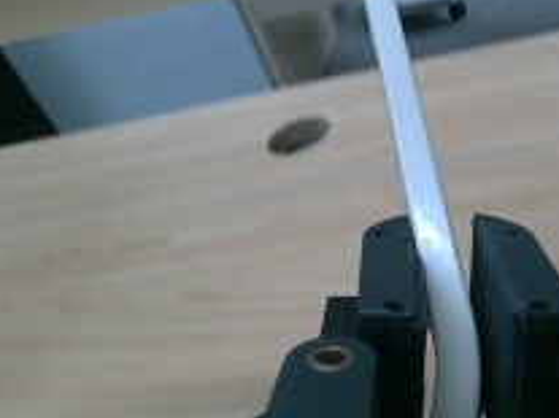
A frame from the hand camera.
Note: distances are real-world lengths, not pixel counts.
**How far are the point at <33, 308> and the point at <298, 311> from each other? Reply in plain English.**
Going straight from the point at <33, 308> to the point at <298, 311> covers 18.3 centimeters.

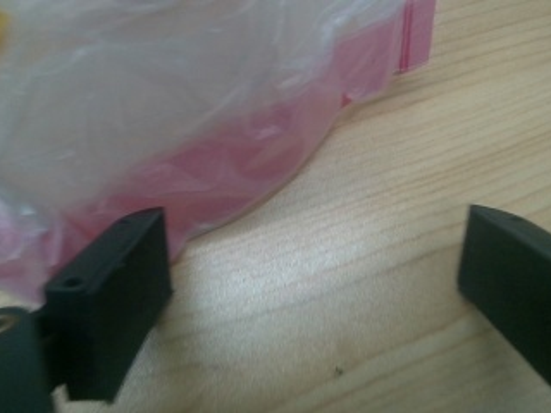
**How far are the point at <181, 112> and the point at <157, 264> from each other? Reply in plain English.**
Going straight from the point at <181, 112> to the point at <157, 264> covers 4.3 centimeters.

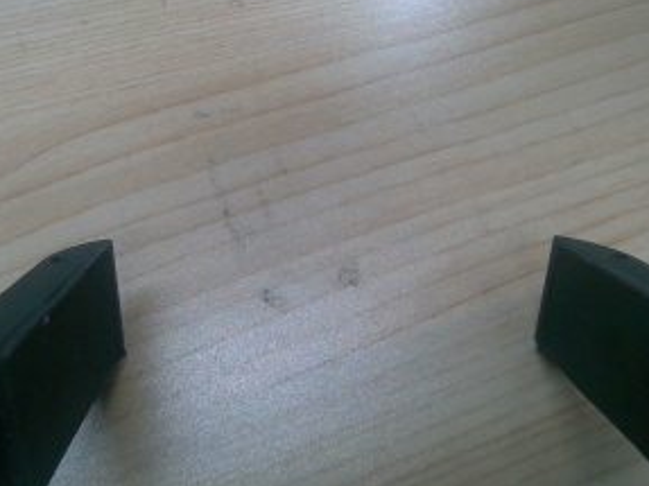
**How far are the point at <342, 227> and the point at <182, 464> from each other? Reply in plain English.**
Going straight from the point at <342, 227> to the point at <182, 464> covers 6.1 centimeters.

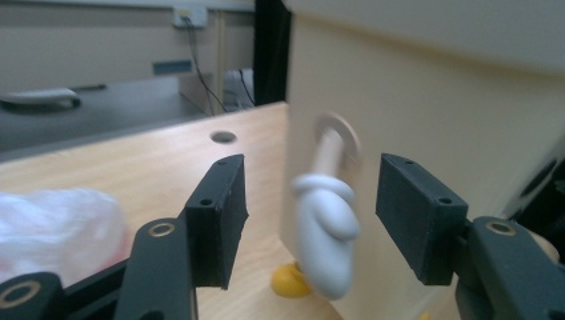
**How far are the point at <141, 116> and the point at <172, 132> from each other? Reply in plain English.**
Going straight from the point at <141, 116> to the point at <172, 132> covers 135.5 centimeters.

